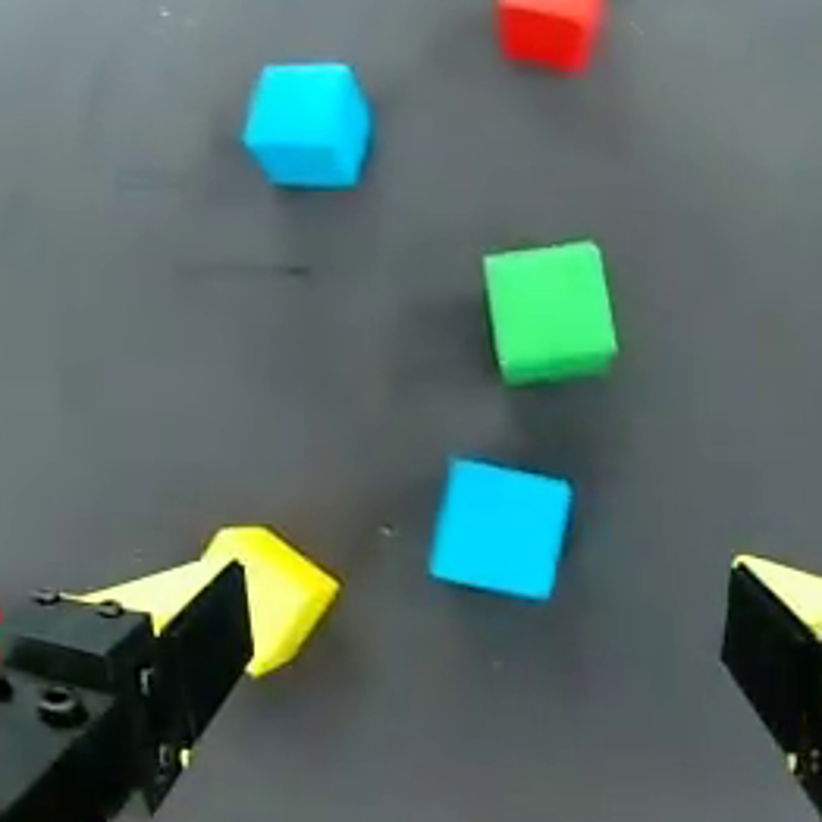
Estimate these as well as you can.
Input: From the camera's perspective, is 'to the left of the yellow cube @ (271, 594)' a wrong description of where the blue cube @ (503, 528) is?
Output: yes
Input: If the yellow cube @ (271, 594) were shoved sideways into the blue cube @ (503, 528), which side of the yellow cube @ (271, 594) would take the hit, left or right, as the camera sees it?
Output: right
